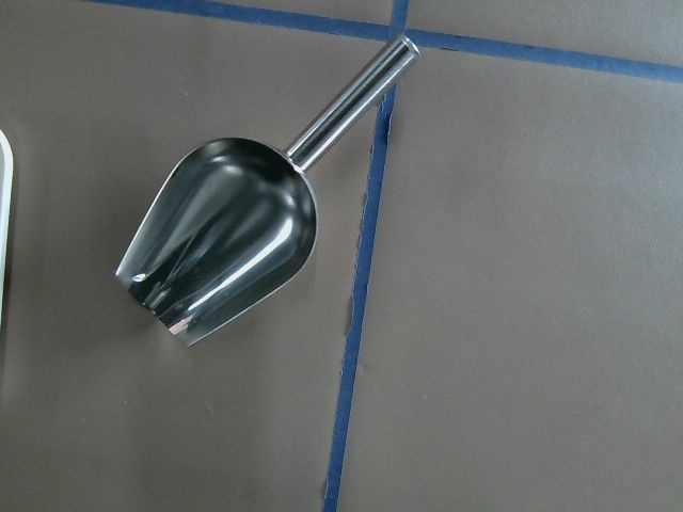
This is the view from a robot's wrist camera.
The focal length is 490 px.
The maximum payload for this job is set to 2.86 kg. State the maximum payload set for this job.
The maximum payload is 2.86 kg.
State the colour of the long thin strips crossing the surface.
Blue
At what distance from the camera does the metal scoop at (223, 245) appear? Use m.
Close to 0.322m.
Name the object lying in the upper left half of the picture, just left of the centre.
A shiny metal scoop
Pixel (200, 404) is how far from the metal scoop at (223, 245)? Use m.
Best guess: 0.127m.
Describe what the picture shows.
A shiny metal scoop lies on a flat greyish-brown surface marked with blue lines, with the edge of a white object at the far left.
